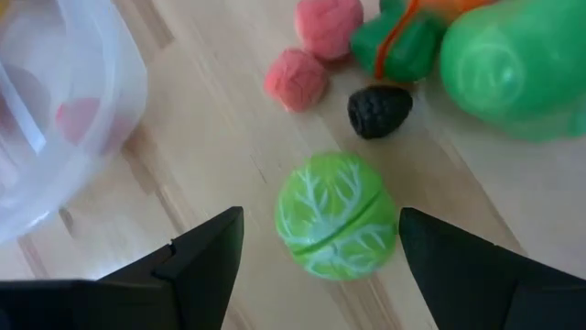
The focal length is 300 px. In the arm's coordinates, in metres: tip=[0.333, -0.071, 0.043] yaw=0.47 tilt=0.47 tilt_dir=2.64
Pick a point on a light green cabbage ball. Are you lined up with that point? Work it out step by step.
Light green cabbage ball: pixel (336, 211)
Spot straight below the gripper: (322, 219)
Gap right in the picture ≈ 0.006 m
Gap up in the picture ≈ 0.003 m
Picture right, in the arm's axes = (cos(yaw), sin(yaw)) = (cos(0.47), sin(0.47)) = (0.892, 0.453)
Picture up, in the arm's axes = (-sin(yaw), cos(yaw)) = (-0.453, 0.892)
Move = gap right · picture right + gap up · picture up = 0.006 · (0.892, 0.453) + 0.003 · (-0.453, 0.892) = (0.004, 0.005) m
Target = tip + move = (0.333, -0.071) + (0.004, 0.005) = (0.337, -0.066) m
Length of the move = √(0.004² + 0.005²) = 0.006 m
Lined up (within 0.02 m)? 0.006 < 0.02, so yes
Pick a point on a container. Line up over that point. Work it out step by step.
Container: pixel (48, 81)
Spot straight below the gripper: (322, 219)
Gap right in the picture ≈ -0.189 m
Gap up in the picture ≈ 0.079 m
Picture right, in the arm's axes = (cos(yaw), sin(yaw)) = (cos(0.47), sin(0.47)) = (0.892, 0.453)
Picture up, in the arm's axes = (-sin(yaw), cos(yaw)) = (-0.453, 0.892)
Move = gap right · picture right + gap up · picture up = -0.189 · (0.892, 0.453) + 0.079 · (-0.453, 0.892) = (-0.204, -0.015) m
Target = tip + move = (0.333, -0.071) + (-0.204, -0.015) = (0.129, -0.086) m
Length of the move = √((-0.204)² + (-0.015)²) = 0.205 m
Already lined up (within 0.02 m)? 0.205 ≥ 0.02, so no
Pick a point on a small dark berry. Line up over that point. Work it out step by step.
Small dark berry: pixel (381, 104)
Spot straight below the gripper: (322, 219)
Gap right in the picture ≈ 0.022 m
Gap up in the picture ≈ 0.045 m
Picture right, in the arm's axes = (cos(yaw), sin(yaw)) = (cos(0.47), sin(0.47)) = (0.892, 0.453)
Picture up, in the arm's axes = (-sin(yaw), cos(yaw)) = (-0.453, 0.892)
Move = gap right · picture right + gap up · picture up = 0.022 · (0.892, 0.453) + 0.045 · (-0.453, 0.892) = (-0.001, 0.050) m
Target = tip + move = (0.333, -0.071) + (-0.001, 0.050) = (0.332, -0.021) m
Length of the move = √((-0.001)² + 0.050²) = 0.050 m
Already lined up (within 0.02 m)? 0.050 ≥ 0.02, so no
